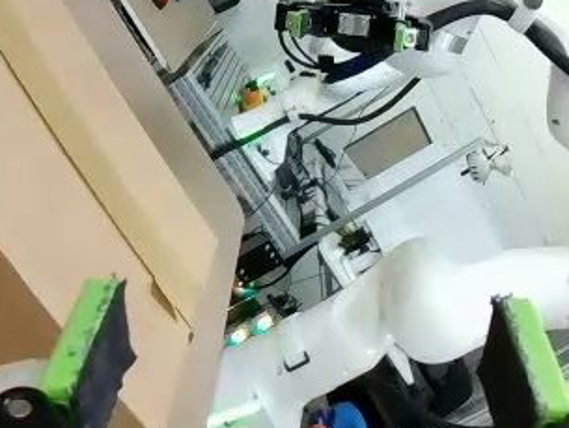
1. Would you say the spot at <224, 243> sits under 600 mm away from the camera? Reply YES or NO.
NO
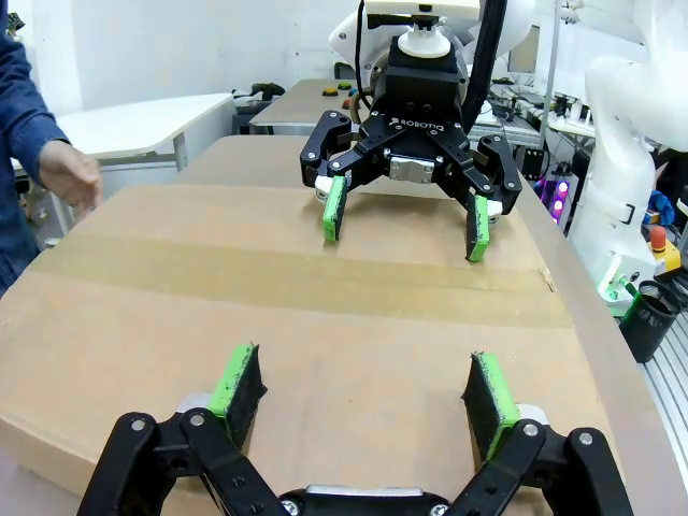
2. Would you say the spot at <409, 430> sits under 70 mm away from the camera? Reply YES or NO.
NO
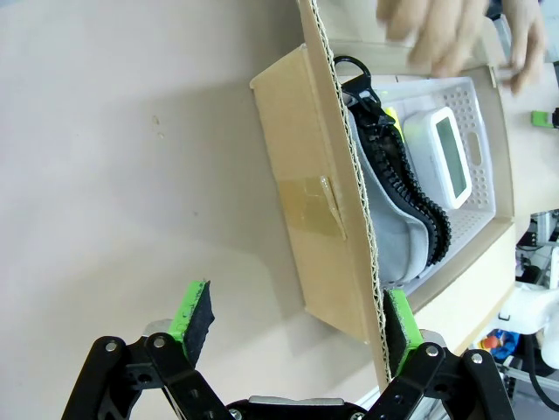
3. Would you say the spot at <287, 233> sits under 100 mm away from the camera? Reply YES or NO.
NO
